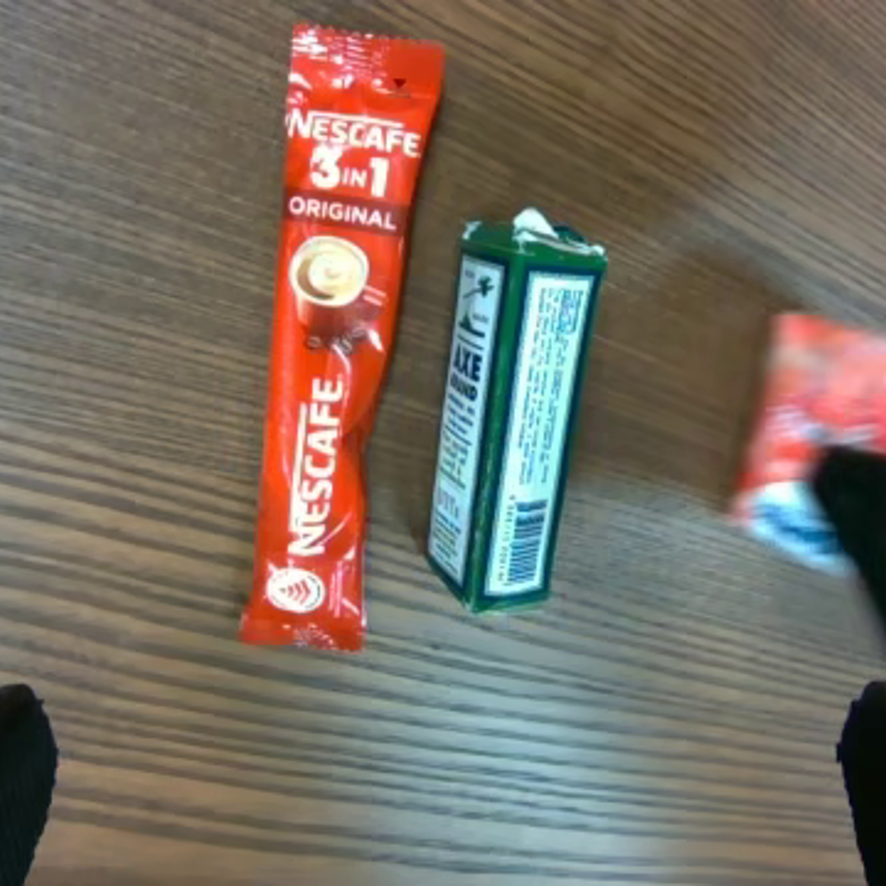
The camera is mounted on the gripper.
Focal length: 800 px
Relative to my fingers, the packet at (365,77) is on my left.
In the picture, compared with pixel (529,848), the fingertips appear higher.
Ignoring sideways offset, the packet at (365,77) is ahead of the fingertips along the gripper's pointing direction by 13 cm.
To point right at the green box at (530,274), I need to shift 2 cm to the right and 3 cm up.
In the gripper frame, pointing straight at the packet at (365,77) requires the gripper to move up.
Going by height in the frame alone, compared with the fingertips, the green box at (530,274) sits higher.
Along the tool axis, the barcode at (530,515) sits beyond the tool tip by 11 cm.
